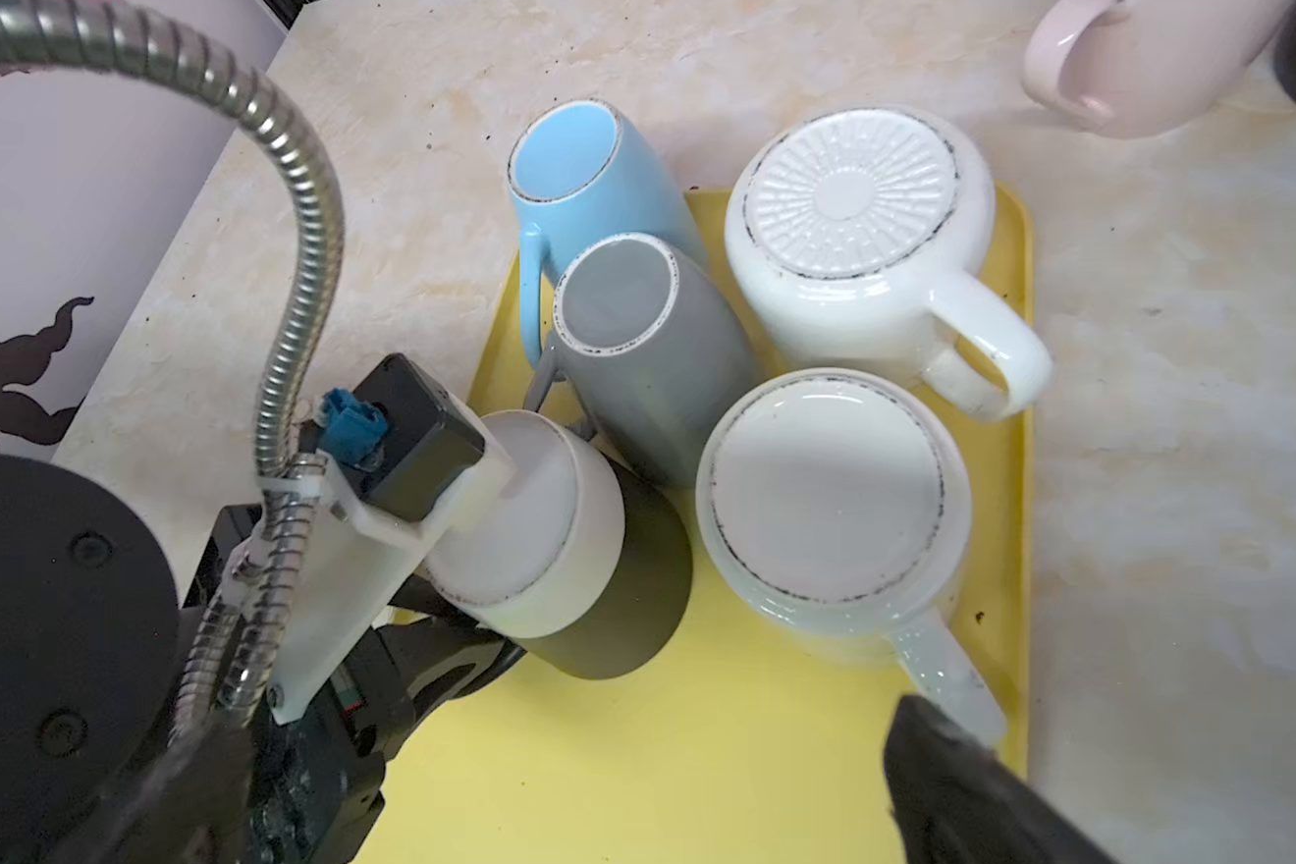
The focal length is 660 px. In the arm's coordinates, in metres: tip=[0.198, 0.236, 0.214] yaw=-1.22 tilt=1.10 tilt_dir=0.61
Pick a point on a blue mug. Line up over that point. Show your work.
Blue mug: at (577, 178)
Going straight down, the gripper lands at: (803, 783)
Offset right in the picture ~ -0.035 m
Offset up in the picture ~ 0.214 m
Picture right, in the arm's axes = (cos(yaw), sin(yaw)) = (cos(-1.22), sin(-1.22)) = (0.344, -0.939)
Picture up, in the arm's axes = (-sin(yaw), cos(yaw)) = (0.939, 0.344)
Move = offset right * picture right + offset up * picture up = -0.035 * (0.344, -0.939) + 0.214 * (0.939, 0.344) = (0.189, 0.106) m
Target = tip + move = (0.198, 0.236) + (0.189, 0.106) = (0.387, 0.342) m
Distance to move = sqrt(0.189**2 + 0.106**2) = 0.217 m
Lined up to begin with (within 0.02 m)? 0.217 >= 0.02, so no
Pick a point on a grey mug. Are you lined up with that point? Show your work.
Grey mug: at (638, 343)
Going straight down, the gripper lands at: (803, 783)
Offset right in the picture ~ -0.014 m
Offset up in the picture ~ 0.125 m
Picture right, in the arm's axes = (cos(yaw), sin(yaw)) = (cos(-1.22), sin(-1.22)) = (0.344, -0.939)
Picture up, in the arm's axes = (-sin(yaw), cos(yaw)) = (0.939, 0.344)
Move = offset right * picture right + offset up * picture up = -0.014 * (0.344, -0.939) + 0.125 * (0.939, 0.344) = (0.113, 0.056) m
Target = tip + move = (0.198, 0.236) + (0.113, 0.056) = (0.311, 0.292) m
Distance to move = sqrt(0.113**2 + 0.056**2) = 0.126 m
Lined up (within 0.02 m)? 0.126 >= 0.02, so no
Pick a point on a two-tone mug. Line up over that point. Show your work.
Two-tone mug: at (567, 556)
Going straight down, the gripper lands at: (803, 783)
Offset right in the picture ~ -0.046 m
Offset up in the picture ~ 0.058 m
Picture right, in the arm's axes = (cos(yaw), sin(yaw)) = (cos(-1.22), sin(-1.22)) = (0.344, -0.939)
Picture up, in the arm's axes = (-sin(yaw), cos(yaw)) = (0.939, 0.344)
Move = offset right * picture right + offset up * picture up = -0.046 * (0.344, -0.939) + 0.058 * (0.939, 0.344) = (0.039, 0.063) m
Target = tip + move = (0.198, 0.236) + (0.039, 0.063) = (0.237, 0.299) m
Distance to move = sqrt(0.039**2 + 0.063**2) = 0.074 m
Lined up to begin with (within 0.02 m)? 0.074 >= 0.02, so no
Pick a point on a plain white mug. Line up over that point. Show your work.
Plain white mug: at (833, 505)
Going straight down, the gripper lands at: (803, 783)
Offset right in the picture ~ 0.036 m
Offset up in the picture ~ 0.067 m
Picture right, in the arm's axes = (cos(yaw), sin(yaw)) = (cos(-1.22), sin(-1.22)) = (0.344, -0.939)
Picture up, in the arm's axes = (-sin(yaw), cos(yaw)) = (0.939, 0.344)
Move = offset right * picture right + offset up * picture up = 0.036 * (0.344, -0.939) + 0.067 * (0.939, 0.344) = (0.075, -0.011) m
Target = tip + move = (0.198, 0.236) + (0.075, -0.011) = (0.273, 0.225) m
Distance to move = sqrt(0.075**2 + (-0.011)**2) = 0.076 m
Lined up to begin with (within 0.02 m)? 0.076 >= 0.02, so no
